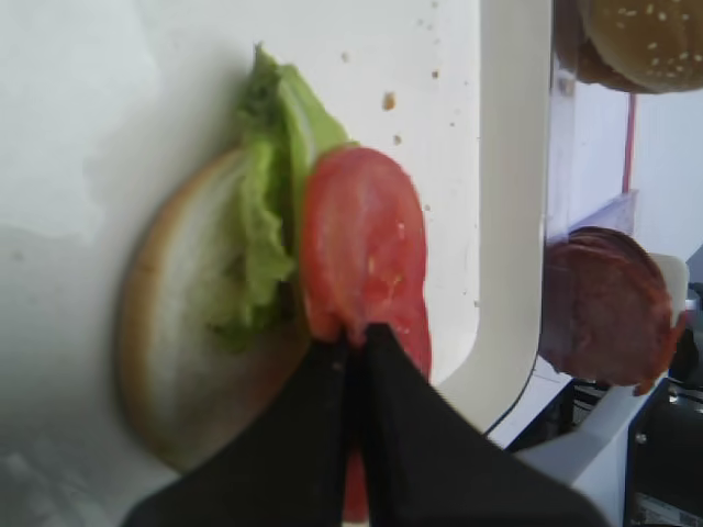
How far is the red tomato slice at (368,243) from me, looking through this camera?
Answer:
Maybe 4.7 inches.
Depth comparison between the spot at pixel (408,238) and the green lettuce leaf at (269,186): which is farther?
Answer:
The spot at pixel (408,238) is further away.
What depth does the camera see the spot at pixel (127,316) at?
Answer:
It's about 4.3 inches away.
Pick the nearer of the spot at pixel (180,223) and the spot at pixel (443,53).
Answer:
Pretty sure it's the spot at pixel (180,223).
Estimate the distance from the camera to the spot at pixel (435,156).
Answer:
7.6 inches.
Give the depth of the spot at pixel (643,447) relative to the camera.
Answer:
That's 14.2 inches.
